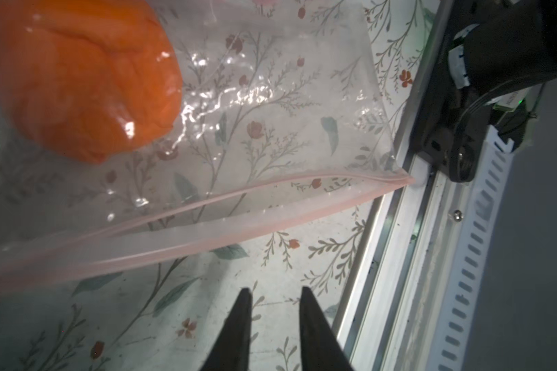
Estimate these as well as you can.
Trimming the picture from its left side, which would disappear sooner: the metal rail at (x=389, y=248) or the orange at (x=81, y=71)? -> the orange
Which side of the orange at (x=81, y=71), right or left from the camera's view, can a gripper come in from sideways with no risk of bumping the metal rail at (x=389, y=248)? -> left
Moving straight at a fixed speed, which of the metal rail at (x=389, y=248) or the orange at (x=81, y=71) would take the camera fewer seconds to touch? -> the orange
